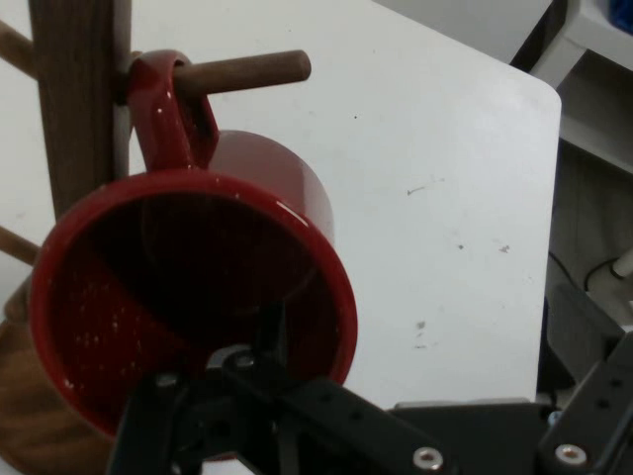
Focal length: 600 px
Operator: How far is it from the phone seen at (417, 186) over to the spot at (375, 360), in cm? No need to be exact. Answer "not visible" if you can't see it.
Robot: not visible
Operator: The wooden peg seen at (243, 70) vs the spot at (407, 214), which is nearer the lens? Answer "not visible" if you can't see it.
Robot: The wooden peg seen at (243, 70).
